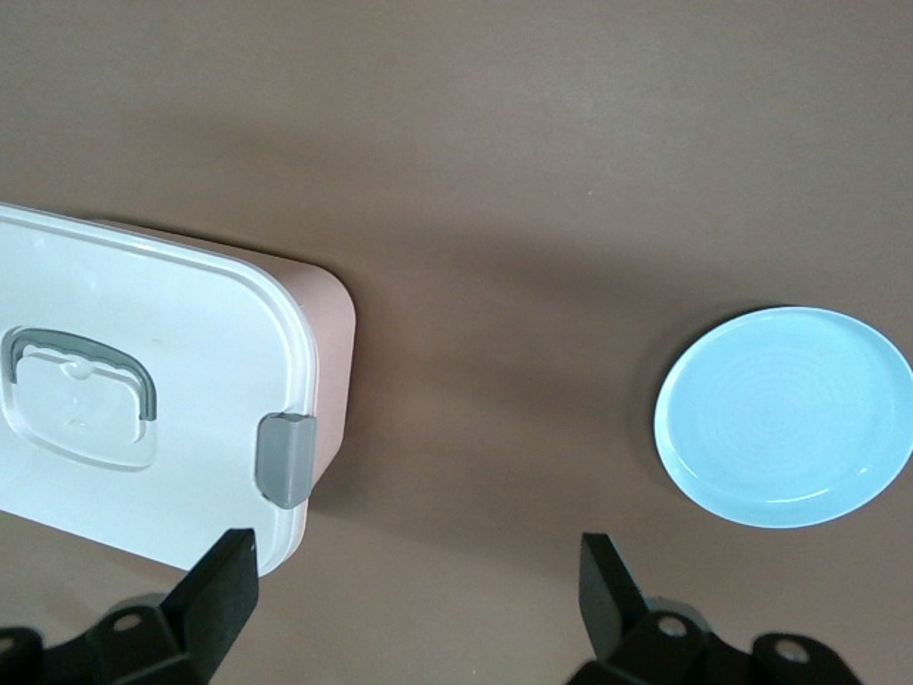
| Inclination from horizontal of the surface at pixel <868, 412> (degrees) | 10 |
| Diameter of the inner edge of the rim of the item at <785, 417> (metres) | 0.17 |
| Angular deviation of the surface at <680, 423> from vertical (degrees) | 79 |
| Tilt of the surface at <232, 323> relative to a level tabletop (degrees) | 1 |
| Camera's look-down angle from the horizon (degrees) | 69 |
